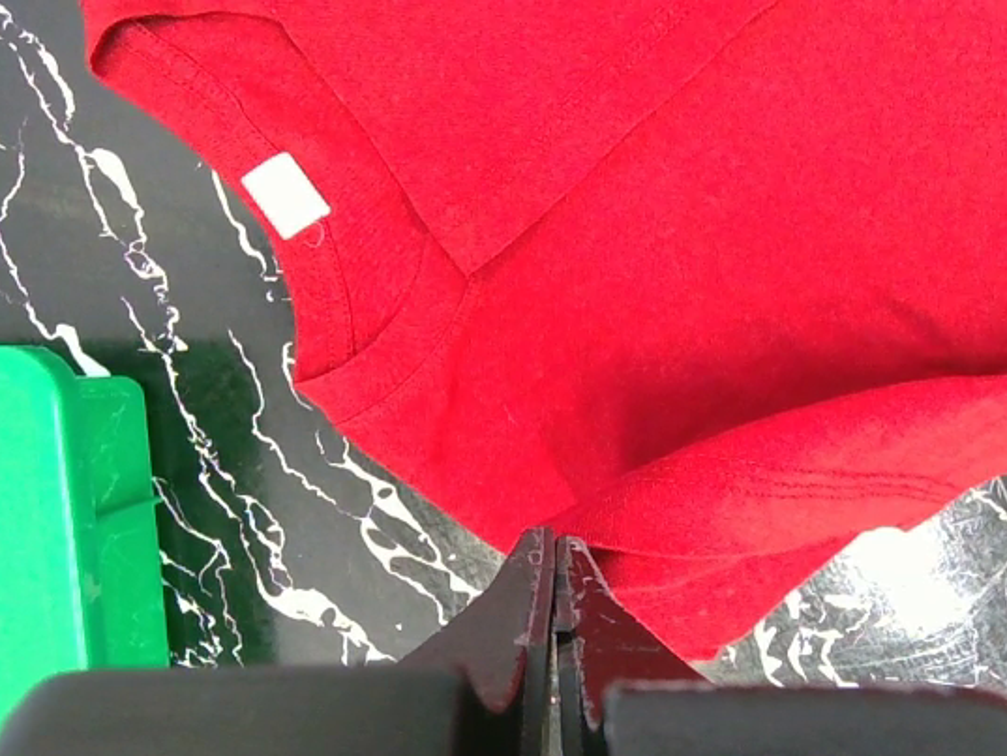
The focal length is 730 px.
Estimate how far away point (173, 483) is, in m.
0.309
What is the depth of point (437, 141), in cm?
25.1
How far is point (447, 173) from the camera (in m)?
0.253
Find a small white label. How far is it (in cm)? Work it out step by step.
Pixel: (278, 186)
Edges: (262, 162), (308, 226)
Apparent size = √((308 − 262)² + (226 − 162)²) = 79 px
True size ≈ 2.8 cm
Distance = focal length × true size ÷ apparent size = 730 × 2.8 ÷ 79 = 25.9 cm
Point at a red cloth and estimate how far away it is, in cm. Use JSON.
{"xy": [704, 286], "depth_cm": 25.3}
